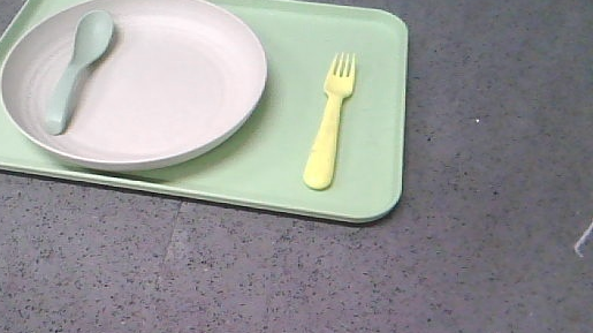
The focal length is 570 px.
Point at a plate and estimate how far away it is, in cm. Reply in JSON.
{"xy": [176, 82], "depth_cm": 51.4}
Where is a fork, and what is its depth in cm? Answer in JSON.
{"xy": [341, 74], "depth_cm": 51.8}
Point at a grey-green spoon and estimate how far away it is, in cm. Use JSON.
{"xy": [94, 28], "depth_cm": 53.4}
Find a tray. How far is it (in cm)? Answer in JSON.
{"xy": [253, 171], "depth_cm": 45.3}
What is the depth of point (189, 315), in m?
0.382
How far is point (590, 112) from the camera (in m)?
0.486
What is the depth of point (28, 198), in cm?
44.5
